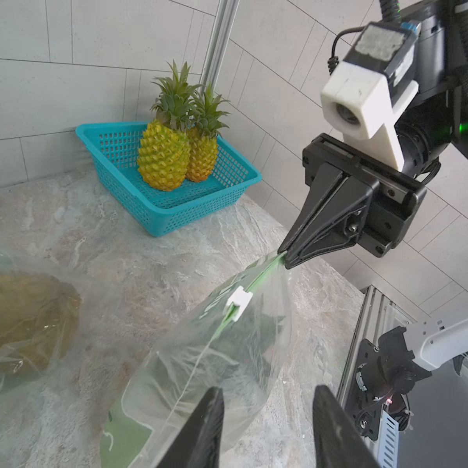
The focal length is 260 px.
Q: How far does the teal basket seen at column 162, row 211 sit to either side of the jaws?
A: Left by 19.0 centimetres.
Q: Please estimate how far the teal basket seen at column 162, row 211 lies ahead of the gripper tips along its pointing axis.
A: 37.4 centimetres.
